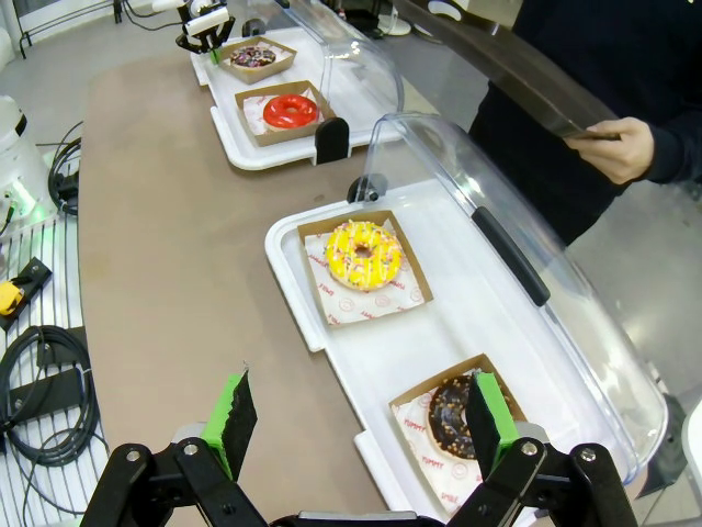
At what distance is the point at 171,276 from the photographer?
46.7cm

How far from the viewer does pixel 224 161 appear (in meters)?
0.583

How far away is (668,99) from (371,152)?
1.385 ft

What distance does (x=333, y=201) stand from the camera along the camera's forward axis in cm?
56.2

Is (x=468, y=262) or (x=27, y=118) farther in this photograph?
(x=27, y=118)

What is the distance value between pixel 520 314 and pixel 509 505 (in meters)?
0.462

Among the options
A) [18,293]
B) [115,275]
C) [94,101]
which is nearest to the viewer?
[115,275]

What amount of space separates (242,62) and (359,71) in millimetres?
249

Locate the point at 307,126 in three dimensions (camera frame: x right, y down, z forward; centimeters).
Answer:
(-6.9, -23.0, 59.9)

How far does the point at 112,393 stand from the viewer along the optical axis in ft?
1.239

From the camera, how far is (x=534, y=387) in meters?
0.435

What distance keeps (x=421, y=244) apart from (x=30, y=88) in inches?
127.94

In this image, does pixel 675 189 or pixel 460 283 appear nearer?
pixel 460 283

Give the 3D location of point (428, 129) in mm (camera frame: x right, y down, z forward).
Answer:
(83, -154, 402)

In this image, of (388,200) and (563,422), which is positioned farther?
(388,200)

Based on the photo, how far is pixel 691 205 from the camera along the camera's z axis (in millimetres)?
2317

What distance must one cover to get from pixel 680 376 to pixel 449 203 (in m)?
1.878

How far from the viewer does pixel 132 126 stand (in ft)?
2.019

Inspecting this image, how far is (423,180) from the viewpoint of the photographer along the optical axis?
0.567 meters

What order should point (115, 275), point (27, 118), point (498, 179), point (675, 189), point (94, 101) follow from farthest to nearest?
1. point (675, 189)
2. point (27, 118)
3. point (94, 101)
4. point (115, 275)
5. point (498, 179)

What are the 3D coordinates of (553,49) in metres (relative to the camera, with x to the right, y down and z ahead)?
(0.295, -0.324, 0.462)

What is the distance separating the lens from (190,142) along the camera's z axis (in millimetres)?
601

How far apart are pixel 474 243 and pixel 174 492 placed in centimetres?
51.5
